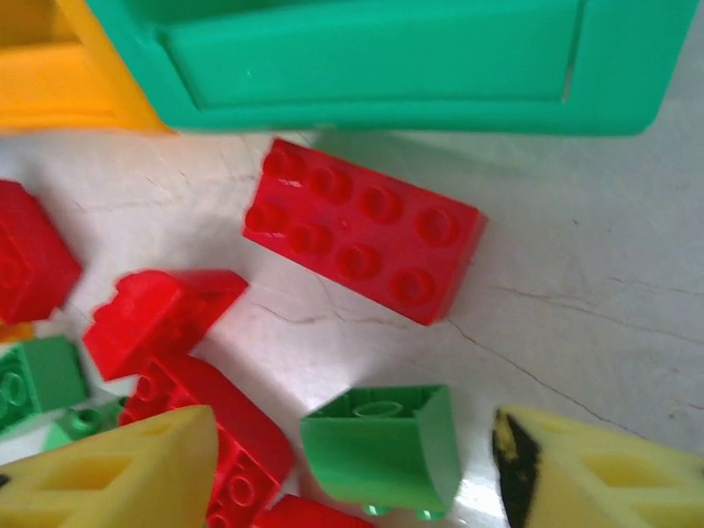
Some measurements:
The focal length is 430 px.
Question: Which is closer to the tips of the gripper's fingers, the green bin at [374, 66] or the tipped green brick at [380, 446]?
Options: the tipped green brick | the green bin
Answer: the tipped green brick

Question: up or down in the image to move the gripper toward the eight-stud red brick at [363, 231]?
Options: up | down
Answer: up

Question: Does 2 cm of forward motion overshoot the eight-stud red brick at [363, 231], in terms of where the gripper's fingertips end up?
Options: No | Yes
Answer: No

